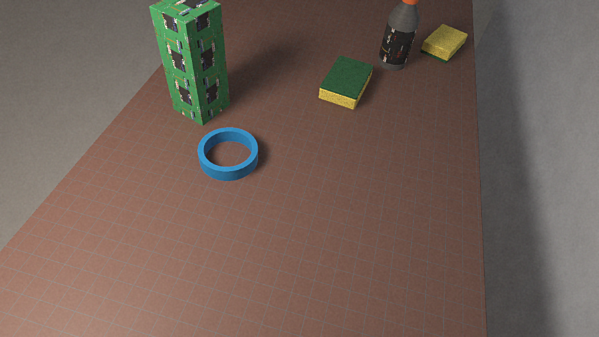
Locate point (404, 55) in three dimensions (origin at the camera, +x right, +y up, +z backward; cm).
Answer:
(21.3, 23.1, -78.3)

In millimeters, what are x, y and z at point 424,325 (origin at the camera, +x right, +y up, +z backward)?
(155, -195, -478)

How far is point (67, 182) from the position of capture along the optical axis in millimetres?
575

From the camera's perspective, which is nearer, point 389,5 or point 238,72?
point 238,72

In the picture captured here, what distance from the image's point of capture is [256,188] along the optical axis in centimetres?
59.1

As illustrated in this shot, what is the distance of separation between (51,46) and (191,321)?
1807 millimetres

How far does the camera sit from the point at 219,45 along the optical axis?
60.1cm

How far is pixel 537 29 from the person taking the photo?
3.468 feet

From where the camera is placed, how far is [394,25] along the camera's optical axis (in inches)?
29.12

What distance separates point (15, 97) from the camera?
60.52 inches

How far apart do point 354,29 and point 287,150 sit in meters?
0.42

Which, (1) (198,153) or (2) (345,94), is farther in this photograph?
(2) (345,94)

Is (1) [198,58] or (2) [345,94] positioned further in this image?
(2) [345,94]

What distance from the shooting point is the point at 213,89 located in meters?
0.64

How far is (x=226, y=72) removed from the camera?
25.58 inches

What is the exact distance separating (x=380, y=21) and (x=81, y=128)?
3.828 ft

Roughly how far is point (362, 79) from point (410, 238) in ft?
1.07
